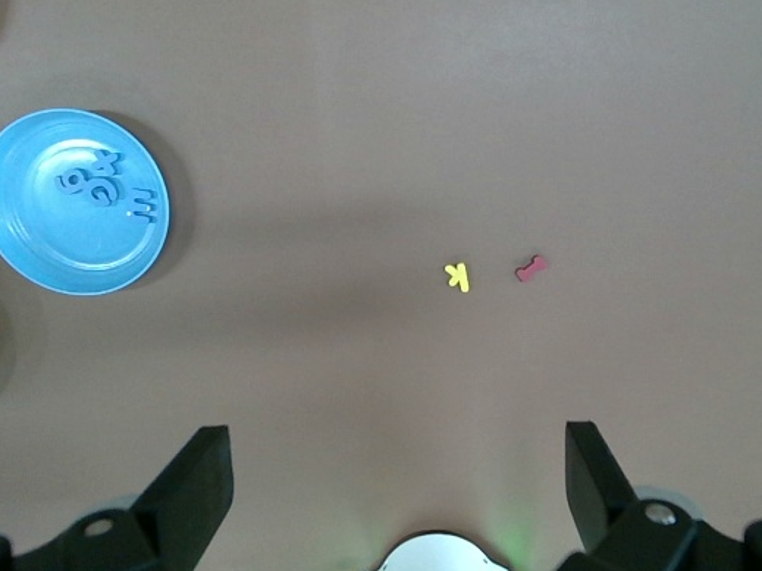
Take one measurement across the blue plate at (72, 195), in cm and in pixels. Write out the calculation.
Physical size ≈ 19.5 cm
Edge pixels: (33, 281), (113, 122)
Apparent size = √((113 − 33)² + (281 − 122)²) = 178 px
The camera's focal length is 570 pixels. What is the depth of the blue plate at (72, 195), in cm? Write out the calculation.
Depth = focal length × physical size ÷ apparent size = 570 × 19.5 ÷ 178 = 62.4 cm
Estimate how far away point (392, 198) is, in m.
0.62
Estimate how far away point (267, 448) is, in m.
0.68
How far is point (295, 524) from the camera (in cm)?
70.0
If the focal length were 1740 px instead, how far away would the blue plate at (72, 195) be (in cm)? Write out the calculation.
Depth = focal length × physical size ÷ apparent size = 1740 × 19.5 ÷ 178 = 190.6 cm
